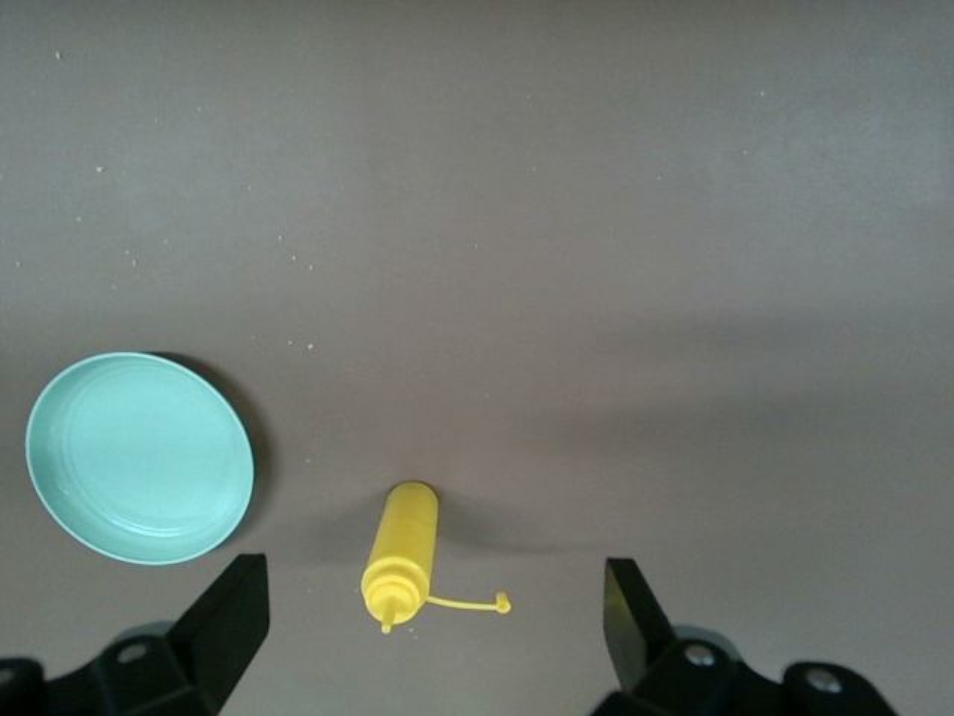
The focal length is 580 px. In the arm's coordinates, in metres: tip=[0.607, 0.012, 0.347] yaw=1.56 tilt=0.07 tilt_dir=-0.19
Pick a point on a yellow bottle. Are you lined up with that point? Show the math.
Yellow bottle: pixel (395, 582)
Going straight down, the gripper lands at: (469, 354)
Error right in the picture ≈ -0.046 m
Error up in the picture ≈ -0.121 m
Picture right, in the arm's axes = (cos(yaw), sin(yaw)) = (cos(1.56), sin(1.56)) = (0.011, 1.000)
Picture up, in the arm's axes = (-sin(yaw), cos(yaw)) = (-1.000, 0.011)
Move = error right × picture right + error up × picture up = -0.046 × (0.011, 1.000) + (-0.121) × (-1.000, 0.011) = (0.120, -0.047) m
New position = tip + move = (0.607, 0.012) + (0.120, -0.047) = (0.727, -0.035) m
Length of the move = √(0.120² + (-0.047)²) = 0.129 m
Lined up (within 0.02 m)? 0.129 ≥ 0.02, so no
